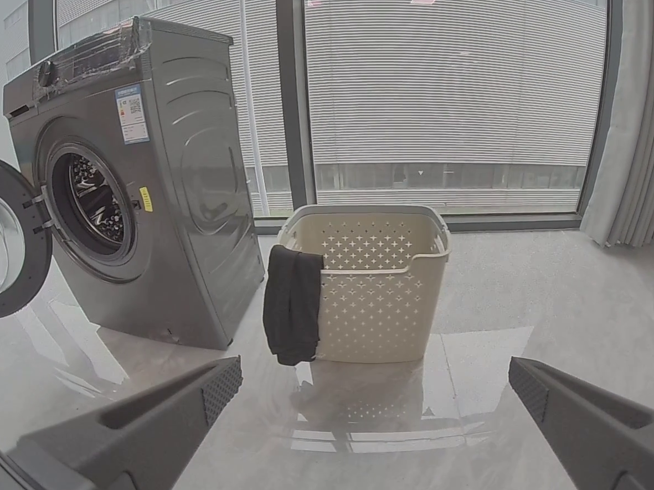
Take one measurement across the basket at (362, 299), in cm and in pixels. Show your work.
Real size ≈ 40.9 cm
Edges: (362, 362), (363, 207)
Size in the image = √((363 − 362)² + (362 − 207)²) = 155 px
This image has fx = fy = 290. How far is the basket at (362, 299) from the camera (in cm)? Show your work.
Distance from the camera = focal length × real size / size in the image = 290 × 40.9 / 155 = 76.5 cm
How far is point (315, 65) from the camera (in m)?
1.119
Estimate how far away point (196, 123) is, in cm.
59.9
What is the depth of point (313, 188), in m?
1.300
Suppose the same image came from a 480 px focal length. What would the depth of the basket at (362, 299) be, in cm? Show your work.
Distance from the camera = focal length × real size / size in the image = 480 × 40.9 / 155 = 126.7 cm
